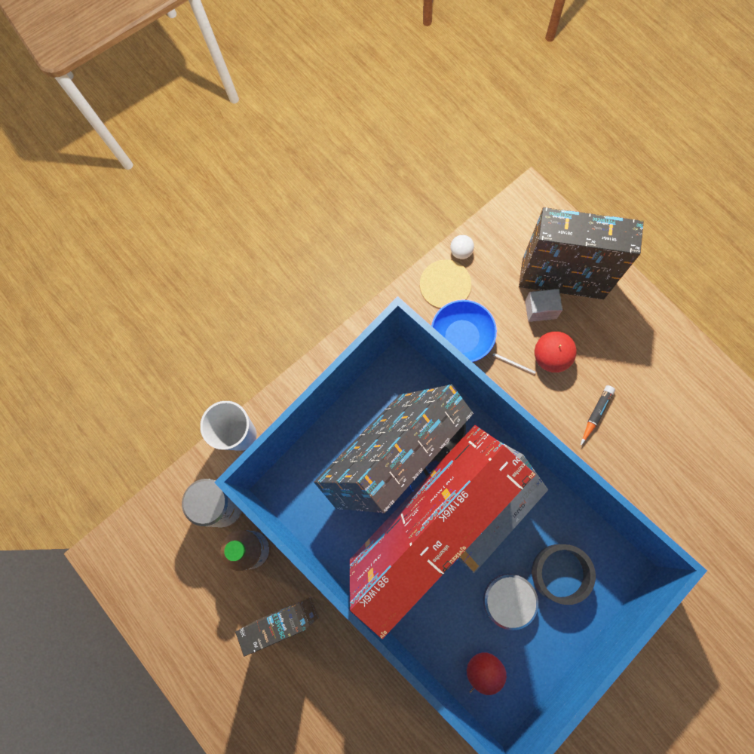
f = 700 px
how wide is the bottle, more than 4 cm? True or false?
True.
For this image, determine the depth of the ball. Answer in centimetres. Digits only.
124.8
Estimate the distance from the camera to the can at (510, 602). Answer in centimetres. Digits only.
111.2
Grasp planning: width of the can at (510, 602)? Answer in centimetres. Digits only.
8.7
What is the distance between the ball at (462, 246) and the box at (277, 626), measured point to point? Answer in centimetres. Digits only.
70.6
